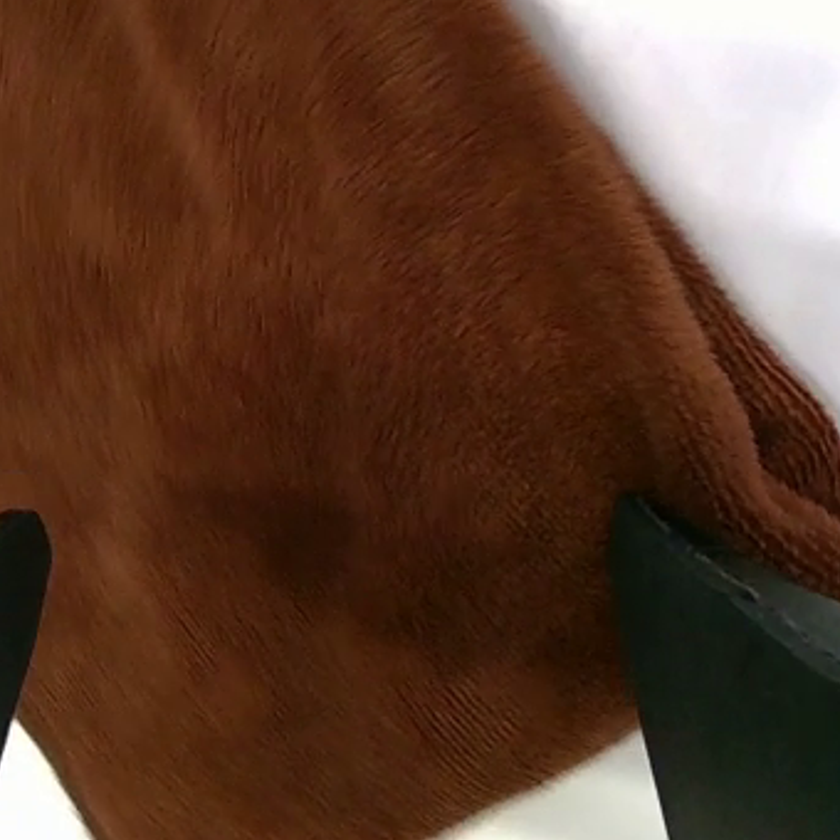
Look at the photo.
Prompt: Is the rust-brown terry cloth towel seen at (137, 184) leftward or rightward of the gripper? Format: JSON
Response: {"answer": "left"}

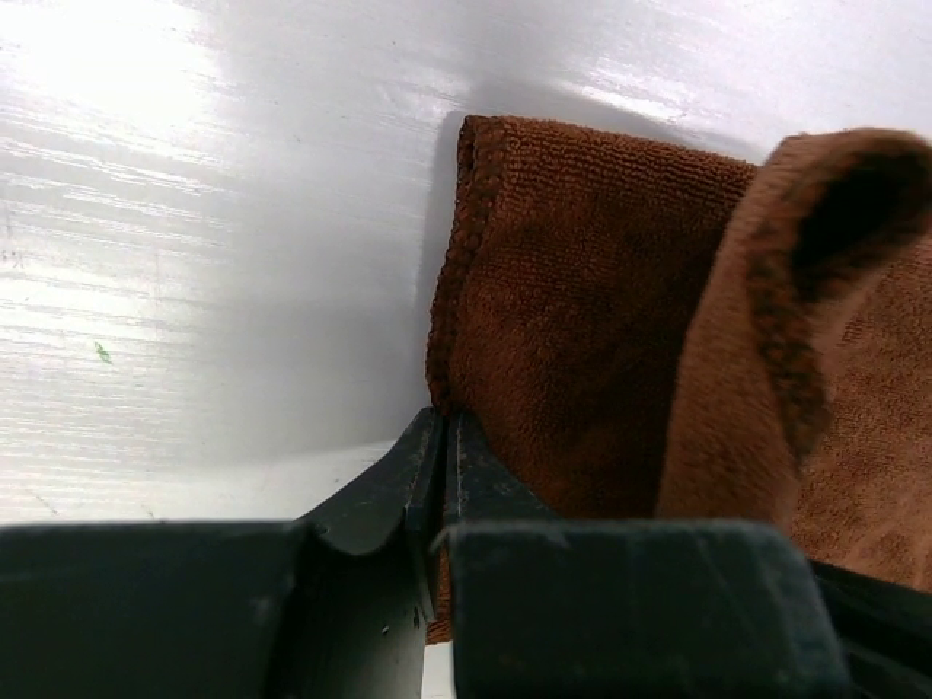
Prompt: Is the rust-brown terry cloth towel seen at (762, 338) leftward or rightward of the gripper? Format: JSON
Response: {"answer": "right"}

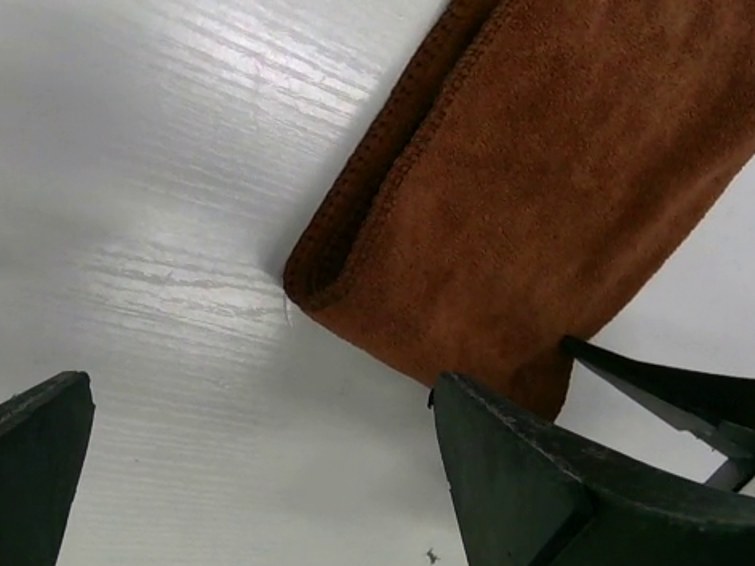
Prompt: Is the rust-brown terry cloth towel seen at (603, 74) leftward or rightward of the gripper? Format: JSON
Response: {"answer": "right"}

